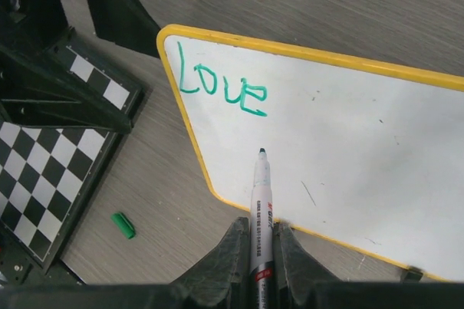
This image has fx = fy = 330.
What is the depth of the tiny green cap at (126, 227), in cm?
45.8
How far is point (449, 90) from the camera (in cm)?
17.8
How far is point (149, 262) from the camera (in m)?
0.450
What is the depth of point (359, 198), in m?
0.283
